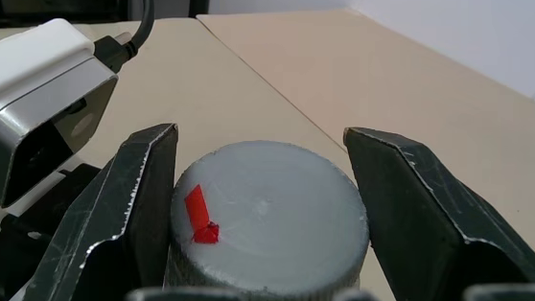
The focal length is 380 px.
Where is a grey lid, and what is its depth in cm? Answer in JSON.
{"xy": [287, 210], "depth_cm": 8.2}
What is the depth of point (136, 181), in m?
0.07
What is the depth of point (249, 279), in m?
0.07
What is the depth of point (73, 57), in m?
0.12
